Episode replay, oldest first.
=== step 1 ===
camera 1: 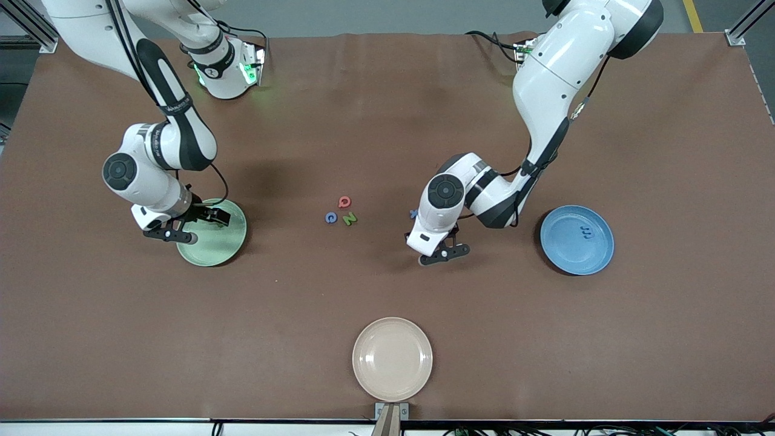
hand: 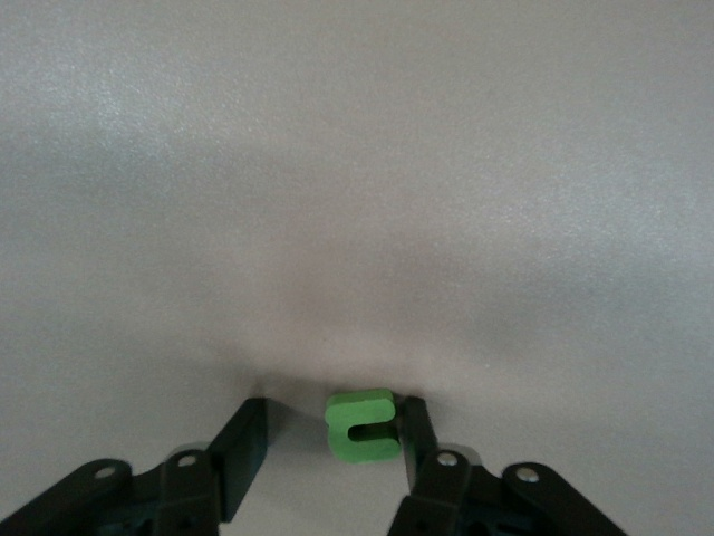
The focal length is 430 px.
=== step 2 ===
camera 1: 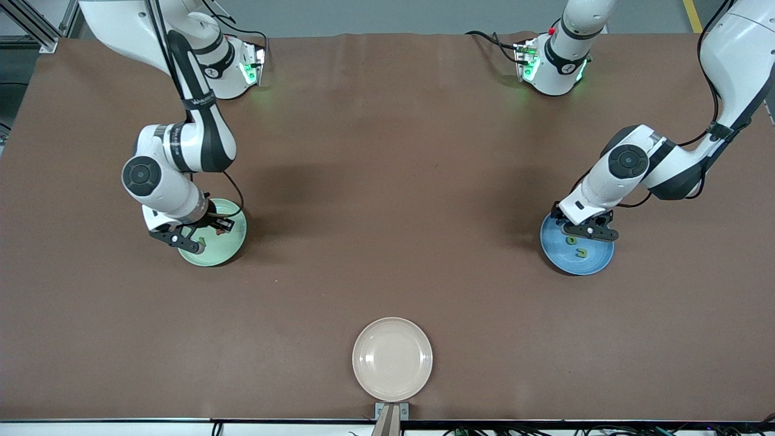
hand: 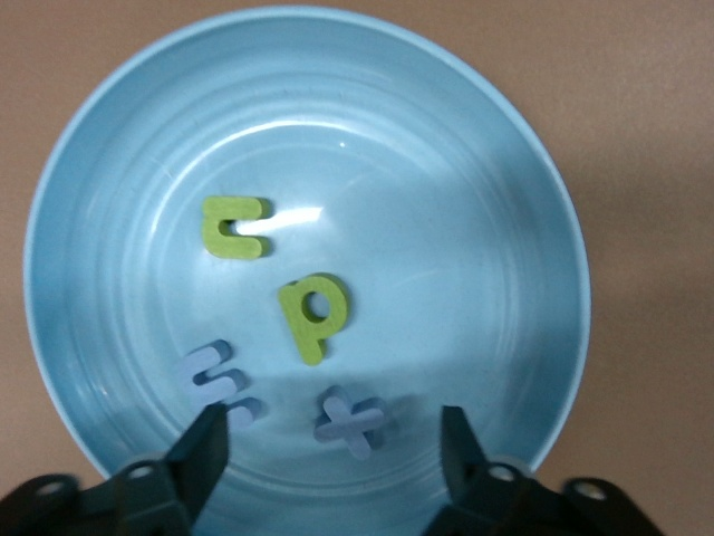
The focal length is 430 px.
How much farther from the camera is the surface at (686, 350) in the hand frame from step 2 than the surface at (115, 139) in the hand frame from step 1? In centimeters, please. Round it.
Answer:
2
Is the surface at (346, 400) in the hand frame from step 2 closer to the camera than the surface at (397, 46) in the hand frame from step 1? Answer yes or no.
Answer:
No.
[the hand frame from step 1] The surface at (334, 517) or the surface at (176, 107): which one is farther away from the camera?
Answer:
surface at (334, 517)
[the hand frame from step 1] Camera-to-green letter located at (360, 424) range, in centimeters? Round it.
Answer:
15
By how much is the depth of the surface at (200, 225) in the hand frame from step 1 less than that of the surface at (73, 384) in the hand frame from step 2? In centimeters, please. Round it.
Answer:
3
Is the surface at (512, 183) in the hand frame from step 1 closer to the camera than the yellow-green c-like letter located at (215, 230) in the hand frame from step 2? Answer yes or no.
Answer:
Yes.
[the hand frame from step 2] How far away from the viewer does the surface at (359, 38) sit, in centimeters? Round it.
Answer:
13
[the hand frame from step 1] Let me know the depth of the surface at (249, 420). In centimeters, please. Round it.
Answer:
14
